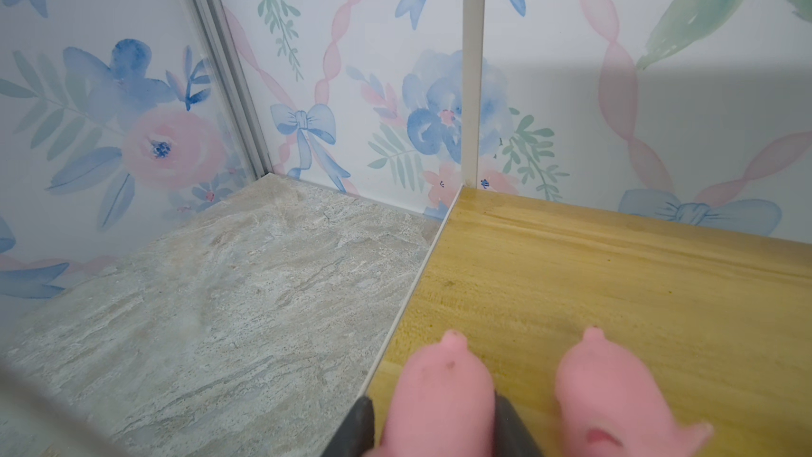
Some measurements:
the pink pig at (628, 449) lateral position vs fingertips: right by 2in
